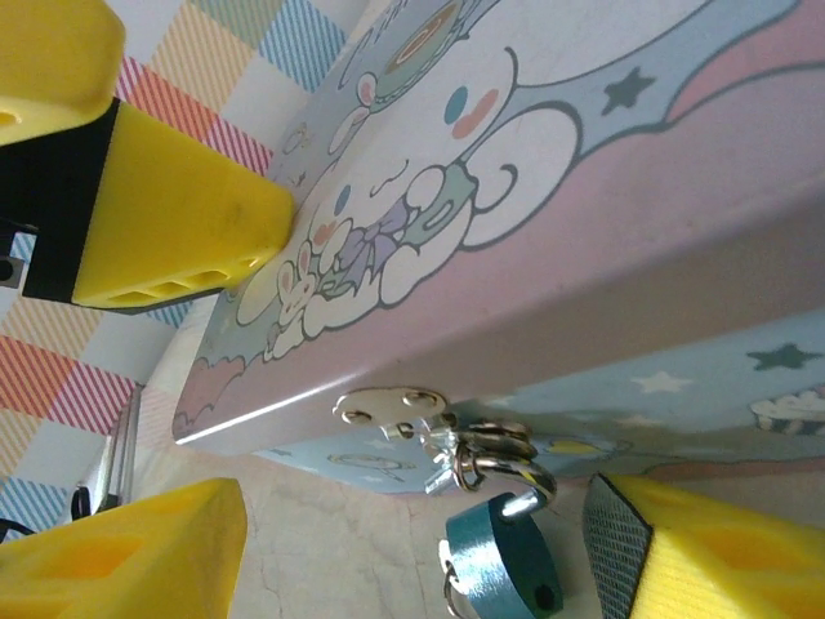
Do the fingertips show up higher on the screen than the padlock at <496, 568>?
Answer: Yes.
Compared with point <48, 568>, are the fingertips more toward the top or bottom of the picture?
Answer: The fingertips are nearer the top of the picture than point <48, 568>.
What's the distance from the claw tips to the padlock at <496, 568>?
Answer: Straight-line range from the fingertips to the padlock at <496, 568>: 2.3 centimeters.
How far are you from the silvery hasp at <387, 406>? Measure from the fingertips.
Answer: The distance from the fingertips to the silvery hasp at <387, 406> is 2.5 centimeters.
